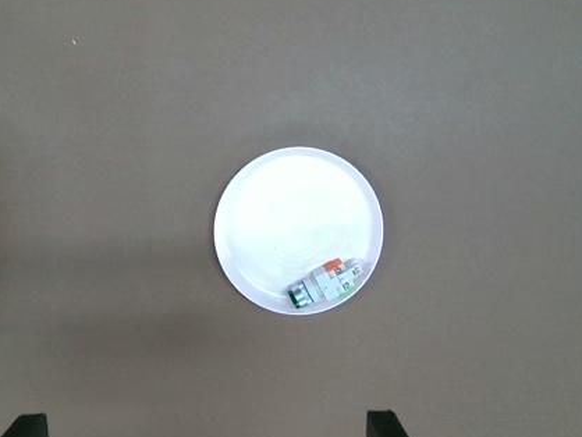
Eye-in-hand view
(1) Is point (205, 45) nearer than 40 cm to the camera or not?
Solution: no
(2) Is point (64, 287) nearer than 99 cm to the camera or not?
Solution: yes
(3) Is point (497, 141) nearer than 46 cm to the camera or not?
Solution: no
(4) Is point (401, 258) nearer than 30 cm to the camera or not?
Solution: no
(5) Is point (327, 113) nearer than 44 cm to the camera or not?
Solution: no
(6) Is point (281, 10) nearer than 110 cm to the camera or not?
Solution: yes
